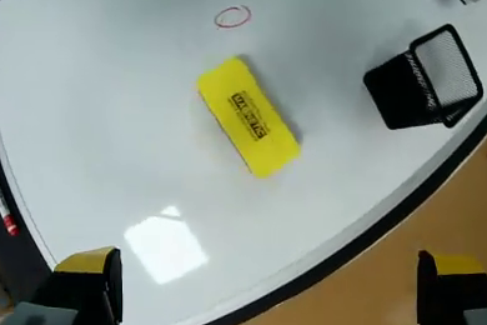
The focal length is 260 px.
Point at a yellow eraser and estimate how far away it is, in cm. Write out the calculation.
Position in the image: (234, 96)
Opposite edges: (215, 68), (281, 166)
Span in pixels = √((281 - 215)² + (166 - 68)²) = 118 px
Physical span ≈ 10.9 cm
Depth = focal length · physical span / span in pixels = 260 · 10.9 / 118 = 24.0 cm
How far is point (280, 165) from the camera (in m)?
0.236
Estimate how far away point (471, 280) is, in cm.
5.7
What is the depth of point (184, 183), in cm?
24.9
